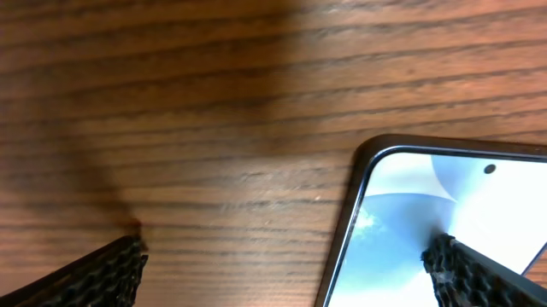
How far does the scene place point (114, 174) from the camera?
8.4cm

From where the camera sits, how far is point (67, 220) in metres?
0.092

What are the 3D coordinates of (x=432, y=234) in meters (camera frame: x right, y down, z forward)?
(0.055, 0.028, 0.095)

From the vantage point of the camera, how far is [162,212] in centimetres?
9.2

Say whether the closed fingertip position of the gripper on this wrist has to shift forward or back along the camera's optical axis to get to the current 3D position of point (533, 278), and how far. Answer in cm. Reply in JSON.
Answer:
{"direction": "forward", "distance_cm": 2.2}

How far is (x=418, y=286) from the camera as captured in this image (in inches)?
4.25

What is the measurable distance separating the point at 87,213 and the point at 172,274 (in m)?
0.038

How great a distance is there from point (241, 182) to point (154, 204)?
30 millimetres

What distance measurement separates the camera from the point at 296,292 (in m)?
0.114

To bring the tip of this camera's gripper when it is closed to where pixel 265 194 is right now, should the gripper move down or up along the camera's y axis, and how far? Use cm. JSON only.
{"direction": "up", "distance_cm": 2.1}

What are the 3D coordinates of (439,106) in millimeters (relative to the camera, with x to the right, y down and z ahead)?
(47, -14, 78)

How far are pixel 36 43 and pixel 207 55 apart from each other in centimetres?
4.0

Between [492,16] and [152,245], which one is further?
[152,245]

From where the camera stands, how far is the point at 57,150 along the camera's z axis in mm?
79

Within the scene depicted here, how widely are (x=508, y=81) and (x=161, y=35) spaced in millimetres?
93

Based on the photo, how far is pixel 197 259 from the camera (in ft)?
0.338

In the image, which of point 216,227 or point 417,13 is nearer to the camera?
point 417,13

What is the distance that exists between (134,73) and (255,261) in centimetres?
7.6

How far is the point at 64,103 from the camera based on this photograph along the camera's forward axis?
0.239 feet

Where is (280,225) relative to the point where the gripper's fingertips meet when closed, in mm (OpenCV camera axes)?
(3, -9, 1)

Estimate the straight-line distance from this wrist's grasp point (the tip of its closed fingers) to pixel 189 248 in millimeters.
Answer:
30

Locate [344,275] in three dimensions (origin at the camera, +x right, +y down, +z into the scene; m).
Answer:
(0.026, 0.045, 0.103)

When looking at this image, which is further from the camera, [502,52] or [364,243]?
[364,243]

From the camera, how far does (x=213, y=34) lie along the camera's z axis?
0.067m
